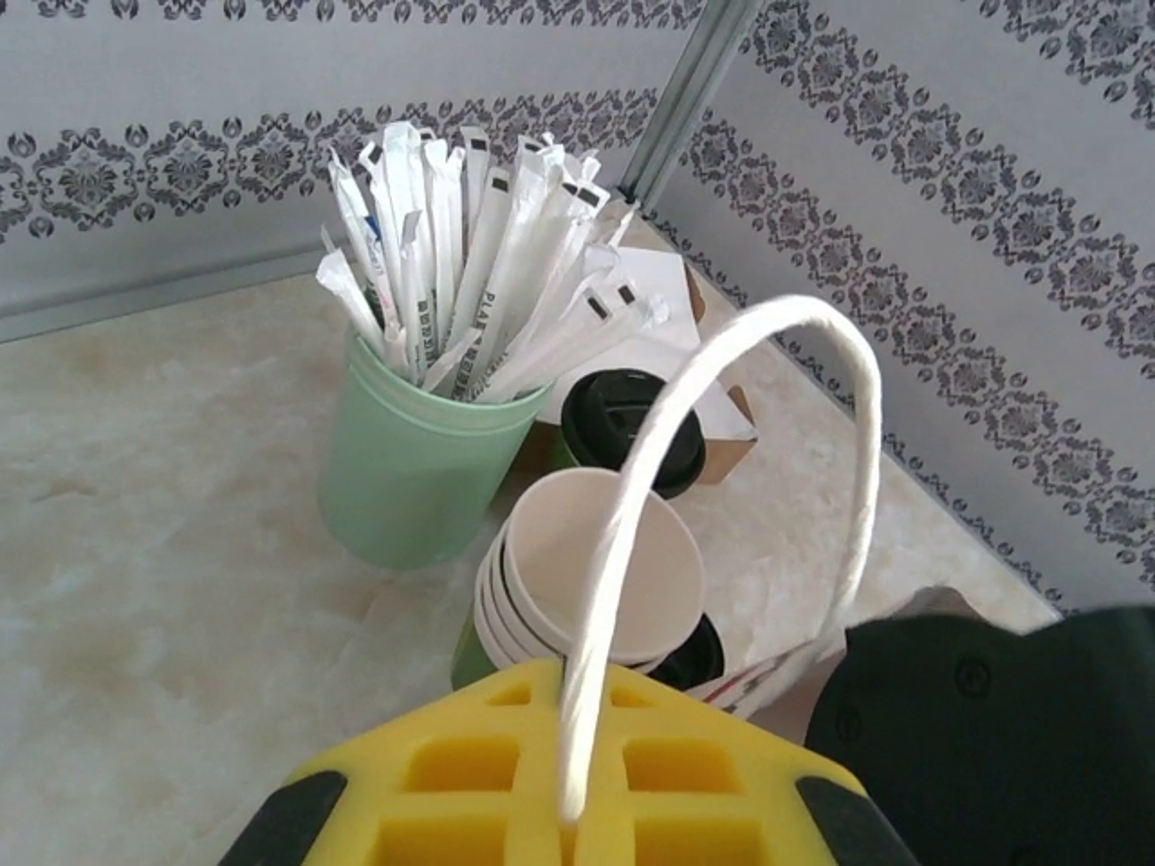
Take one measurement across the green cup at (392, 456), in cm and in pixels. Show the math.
Real size ~ 9.3 cm
Edges: (330, 439), (497, 487)
Apparent size = sqrt((497 - 330)**2 + (487 - 439)**2) = 174 px
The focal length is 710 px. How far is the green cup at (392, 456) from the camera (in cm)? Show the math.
Distance from the camera = focal length * real size / apparent size = 710 * 9.3 / 174 = 37.9 cm
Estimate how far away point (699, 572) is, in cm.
30.4
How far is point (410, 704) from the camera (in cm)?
38.2
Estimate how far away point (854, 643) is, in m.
0.137
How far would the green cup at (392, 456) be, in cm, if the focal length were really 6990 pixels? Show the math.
Distance from the camera = focal length * real size / apparent size = 6990 * 9.3 / 174 = 373.6 cm
